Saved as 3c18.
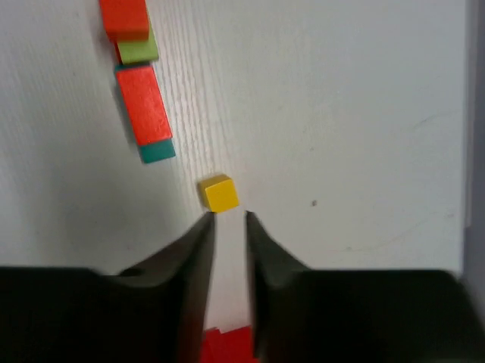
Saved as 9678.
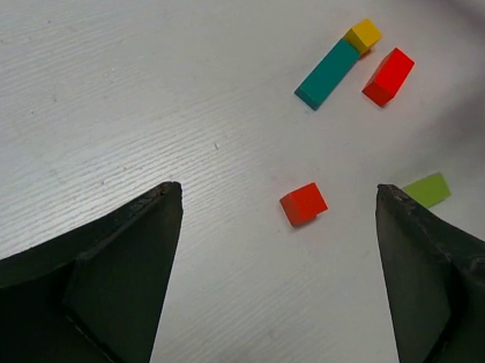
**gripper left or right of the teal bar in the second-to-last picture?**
right

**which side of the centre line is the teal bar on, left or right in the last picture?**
right

